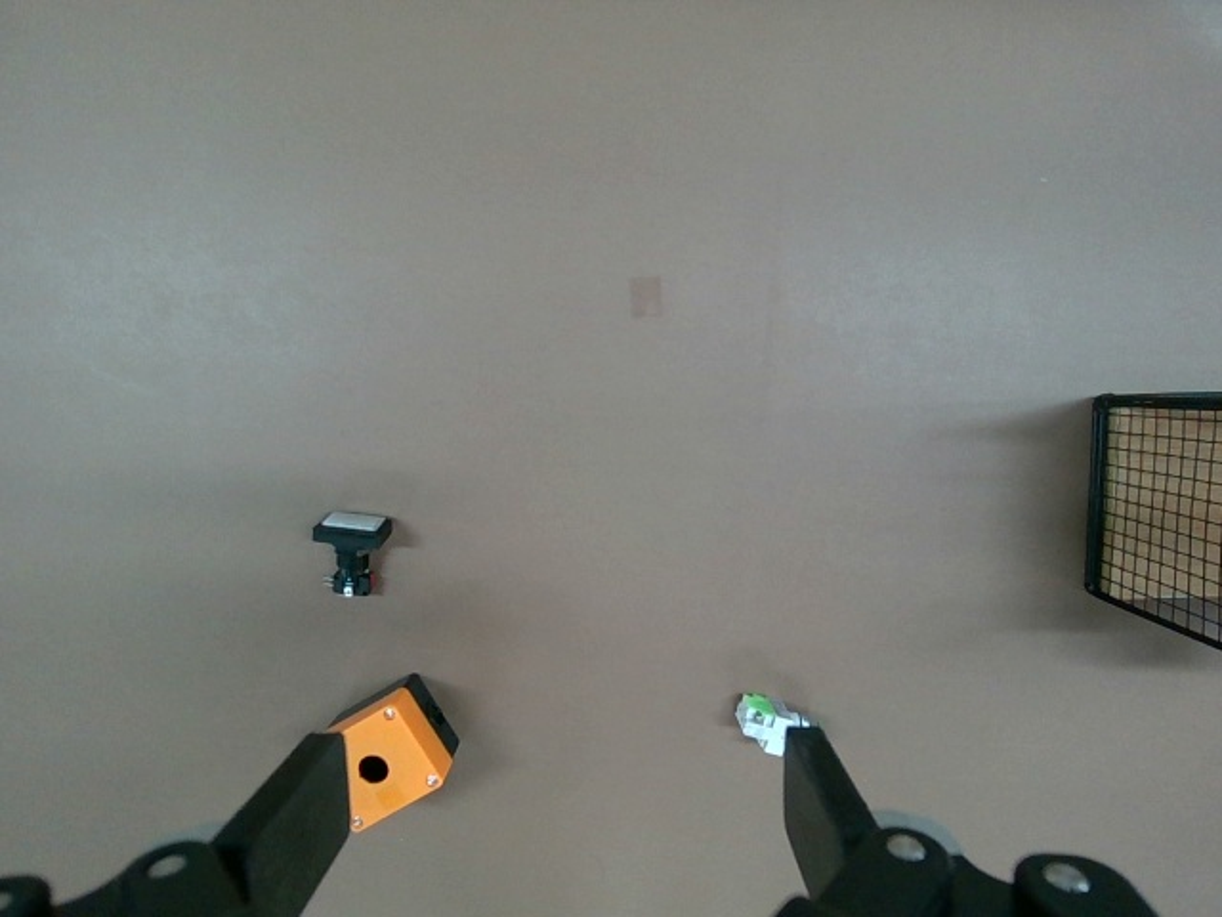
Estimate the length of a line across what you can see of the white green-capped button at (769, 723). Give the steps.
Physical size ≈ 3.5 cm
Edges: (758, 744), (780, 704)
Apparent size = √((780 − 758)² + (744 − 704)²) = 46 px
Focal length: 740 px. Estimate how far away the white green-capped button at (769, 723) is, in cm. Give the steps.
Distance from the camera = focal length × physical size ÷ apparent size = 740 × 3.5 ÷ 46 = 56.3 cm
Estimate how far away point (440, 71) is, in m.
0.537
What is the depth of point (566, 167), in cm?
54.5
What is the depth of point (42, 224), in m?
0.546
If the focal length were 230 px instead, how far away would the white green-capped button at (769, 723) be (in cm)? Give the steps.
Distance from the camera = focal length × physical size ÷ apparent size = 230 × 3.5 ÷ 46 = 17.5 cm
